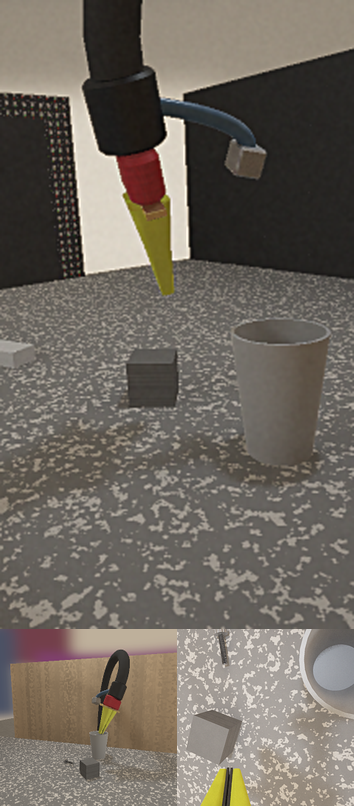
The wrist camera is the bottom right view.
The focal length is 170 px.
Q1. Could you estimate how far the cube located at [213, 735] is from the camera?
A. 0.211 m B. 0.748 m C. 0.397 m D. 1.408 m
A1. A

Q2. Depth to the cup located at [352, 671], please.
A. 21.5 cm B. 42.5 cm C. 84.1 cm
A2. A

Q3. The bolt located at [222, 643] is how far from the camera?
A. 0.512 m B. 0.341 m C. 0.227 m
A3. C

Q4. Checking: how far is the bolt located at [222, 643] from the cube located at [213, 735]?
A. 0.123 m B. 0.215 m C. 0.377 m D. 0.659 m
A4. A

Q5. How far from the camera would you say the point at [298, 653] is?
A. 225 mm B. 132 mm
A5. A

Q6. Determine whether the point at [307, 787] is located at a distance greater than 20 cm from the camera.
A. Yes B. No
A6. A

